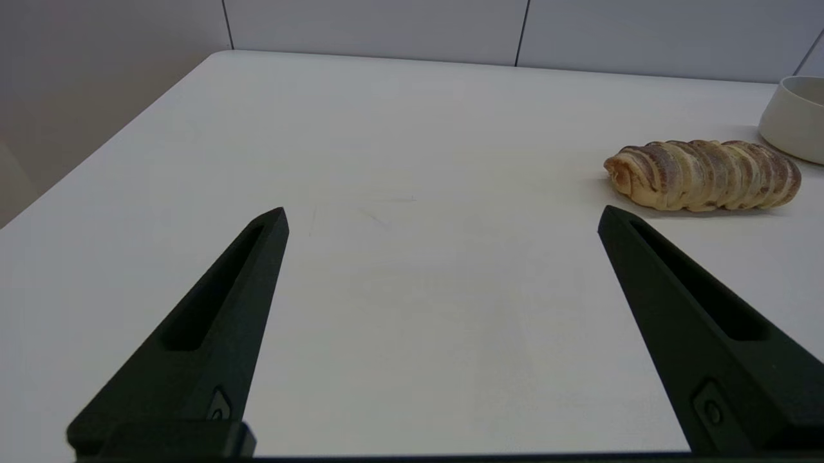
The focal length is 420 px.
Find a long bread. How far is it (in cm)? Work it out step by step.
Pixel: (703, 174)
Edges: (702, 140), (702, 211)
Apparent size = 211 - 140 = 71 px
True size ≈ 5.9 cm
Depth = focal length * true size / apparent size = 420 * 5.9 / 71 = 34.9 cm
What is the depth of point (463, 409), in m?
0.205
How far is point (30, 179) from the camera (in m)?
0.734
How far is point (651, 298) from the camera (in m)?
0.098
